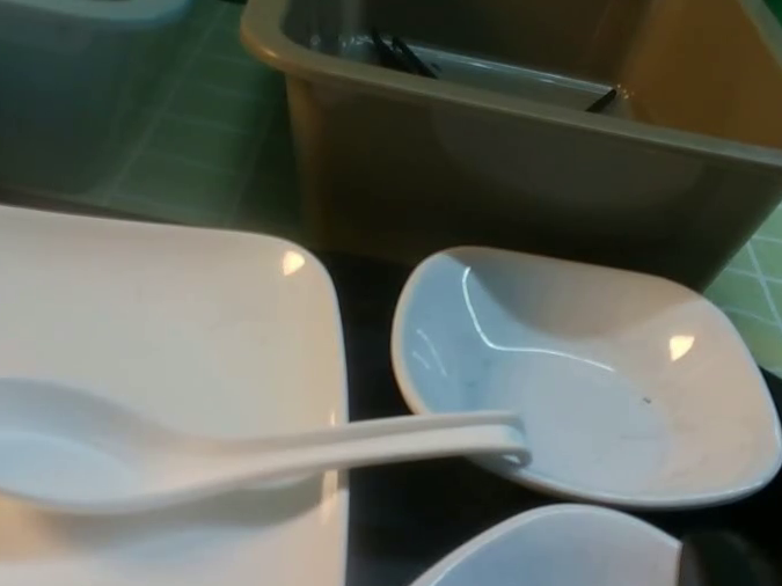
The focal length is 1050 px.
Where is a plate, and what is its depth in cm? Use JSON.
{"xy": [585, 345], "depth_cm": 39.1}
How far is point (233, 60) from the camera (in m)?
0.580
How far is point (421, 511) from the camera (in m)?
0.323
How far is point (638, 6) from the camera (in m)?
0.628
